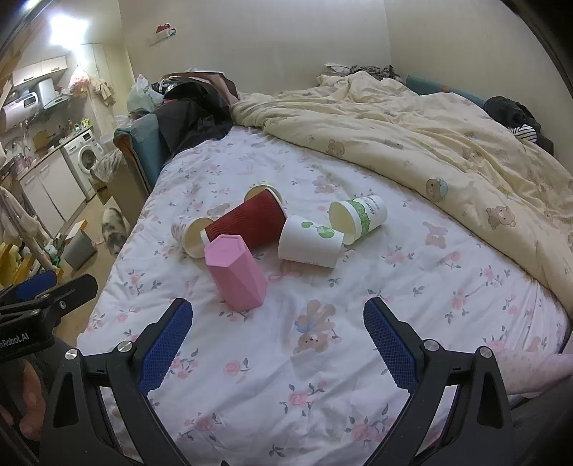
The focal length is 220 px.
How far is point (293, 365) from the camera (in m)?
0.22
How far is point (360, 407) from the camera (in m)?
0.16
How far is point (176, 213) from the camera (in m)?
0.46
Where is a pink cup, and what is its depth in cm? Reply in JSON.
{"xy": [236, 278], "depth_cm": 24.4}
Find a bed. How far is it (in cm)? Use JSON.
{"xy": [322, 376], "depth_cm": 20.1}
